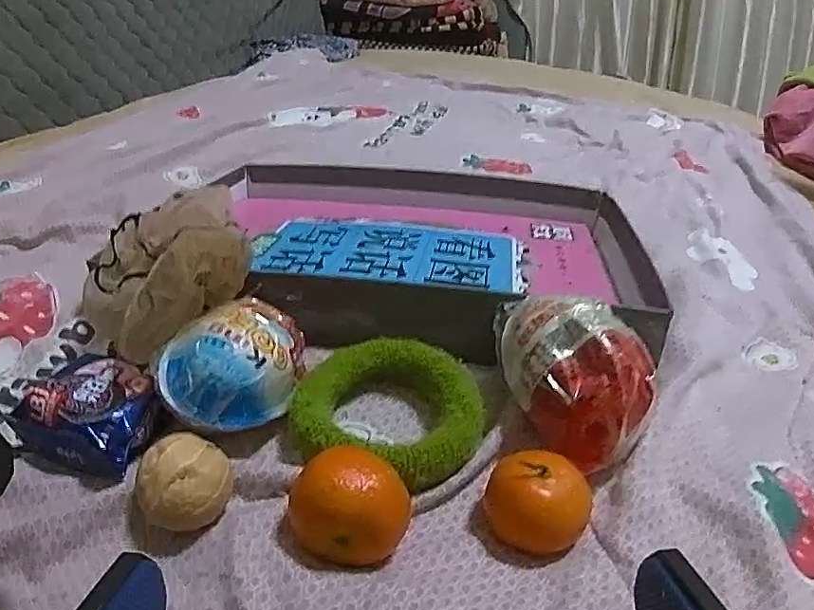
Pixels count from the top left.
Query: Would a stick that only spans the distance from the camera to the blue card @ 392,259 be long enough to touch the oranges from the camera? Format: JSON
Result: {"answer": "yes"}
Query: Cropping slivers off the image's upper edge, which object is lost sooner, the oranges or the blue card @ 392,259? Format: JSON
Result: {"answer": "the blue card"}
